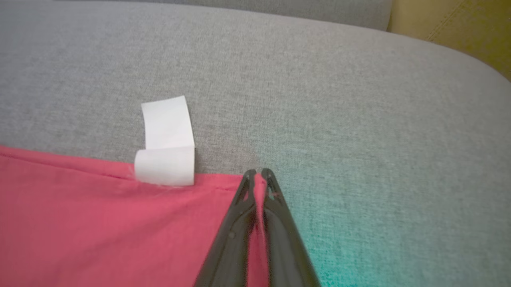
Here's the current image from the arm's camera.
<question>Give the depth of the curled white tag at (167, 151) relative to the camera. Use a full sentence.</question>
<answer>The curled white tag at (167, 151) has a depth from the camera of 10.2cm.</answer>
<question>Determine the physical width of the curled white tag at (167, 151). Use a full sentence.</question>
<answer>A gripper closing on the curled white tag at (167, 151) needs an opening of about 2.7cm.</answer>
